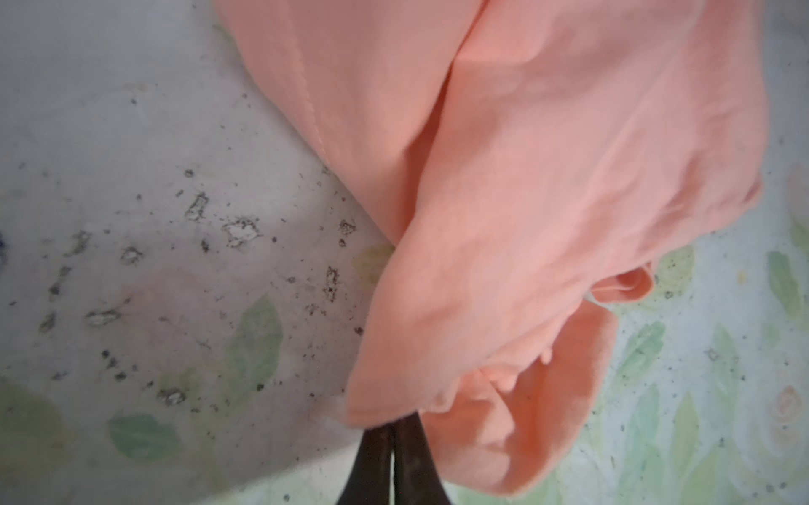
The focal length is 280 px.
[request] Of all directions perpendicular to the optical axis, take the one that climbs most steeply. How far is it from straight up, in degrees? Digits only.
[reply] 72
